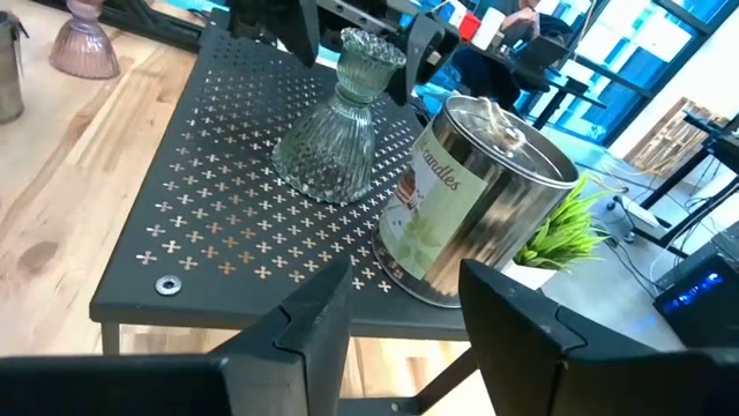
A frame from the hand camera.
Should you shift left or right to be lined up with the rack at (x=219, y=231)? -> Left
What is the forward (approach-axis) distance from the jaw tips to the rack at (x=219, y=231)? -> 72 millimeters
